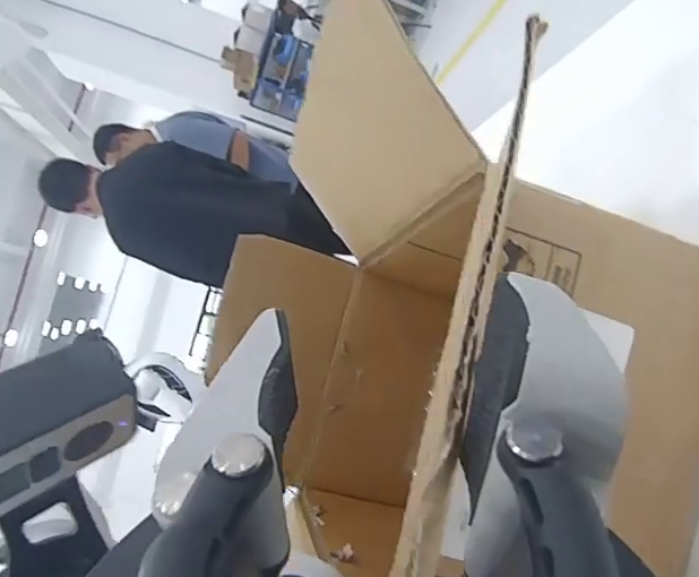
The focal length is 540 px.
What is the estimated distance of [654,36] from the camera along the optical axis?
0.428 metres

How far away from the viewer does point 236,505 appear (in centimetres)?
7.7

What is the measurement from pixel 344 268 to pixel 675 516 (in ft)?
0.985

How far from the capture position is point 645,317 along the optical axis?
0.246 meters

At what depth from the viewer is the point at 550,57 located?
2194mm

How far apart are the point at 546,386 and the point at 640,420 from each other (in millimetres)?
194

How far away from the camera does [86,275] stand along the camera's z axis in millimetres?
6646

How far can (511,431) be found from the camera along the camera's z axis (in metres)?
0.083

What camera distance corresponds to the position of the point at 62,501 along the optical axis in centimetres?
20.8

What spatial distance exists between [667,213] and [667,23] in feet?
0.574

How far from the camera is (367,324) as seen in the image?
464 mm

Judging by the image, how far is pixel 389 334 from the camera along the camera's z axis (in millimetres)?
470

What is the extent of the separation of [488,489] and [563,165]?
0.500 m

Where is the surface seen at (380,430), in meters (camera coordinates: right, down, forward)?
(0.022, 0.124, 0.462)

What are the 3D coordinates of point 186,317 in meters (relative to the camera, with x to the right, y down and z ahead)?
(-1.829, 0.344, 6.054)

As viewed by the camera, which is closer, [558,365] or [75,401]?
[558,365]

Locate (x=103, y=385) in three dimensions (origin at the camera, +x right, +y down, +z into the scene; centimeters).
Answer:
(-8.2, 3.3, 18.2)

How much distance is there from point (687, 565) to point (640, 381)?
0.339ft

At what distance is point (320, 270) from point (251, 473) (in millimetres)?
372
